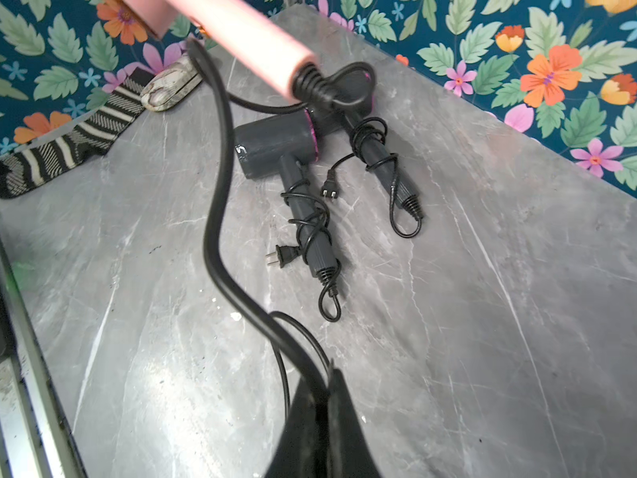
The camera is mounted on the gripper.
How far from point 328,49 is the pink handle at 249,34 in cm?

47.7

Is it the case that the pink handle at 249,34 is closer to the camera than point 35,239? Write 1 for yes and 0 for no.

1

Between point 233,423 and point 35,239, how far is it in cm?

38.7

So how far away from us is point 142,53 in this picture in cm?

54.1

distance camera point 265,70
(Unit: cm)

18.2

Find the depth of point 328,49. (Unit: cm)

57.8

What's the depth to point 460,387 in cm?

29.5

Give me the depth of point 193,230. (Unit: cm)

38.7

